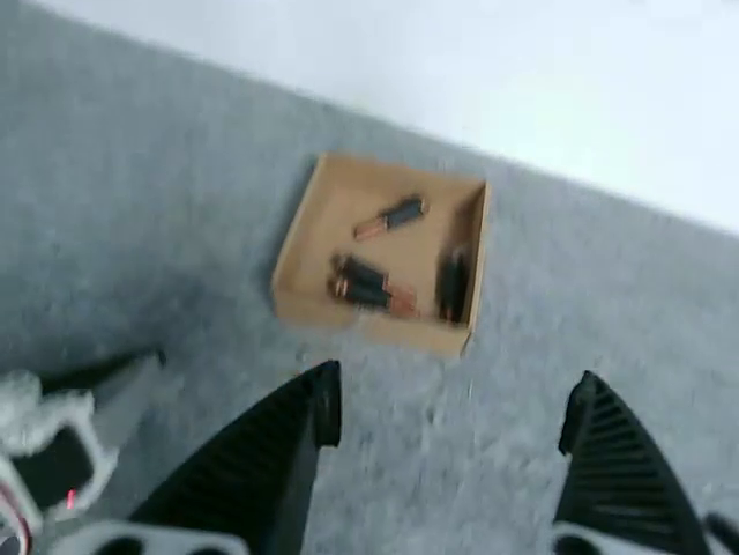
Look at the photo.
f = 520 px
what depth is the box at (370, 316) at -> About 37.6 centimeters.
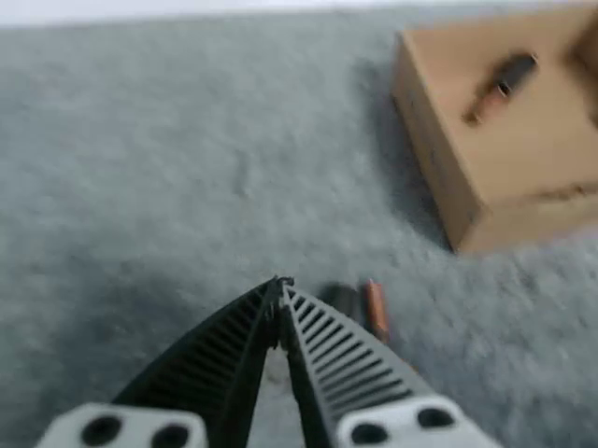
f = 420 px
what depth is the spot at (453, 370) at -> About 20.6 centimeters.
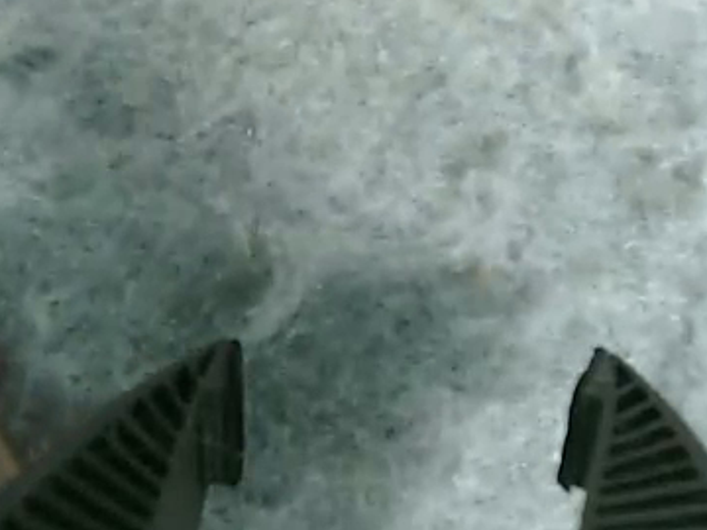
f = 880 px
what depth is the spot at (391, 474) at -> About 14.7 centimeters.
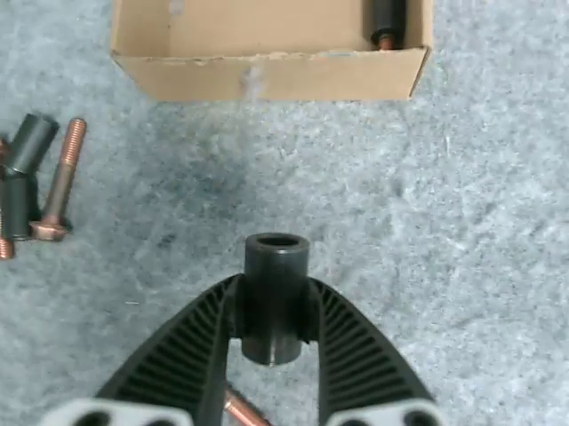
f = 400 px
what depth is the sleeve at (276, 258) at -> About 11.6 centimeters.
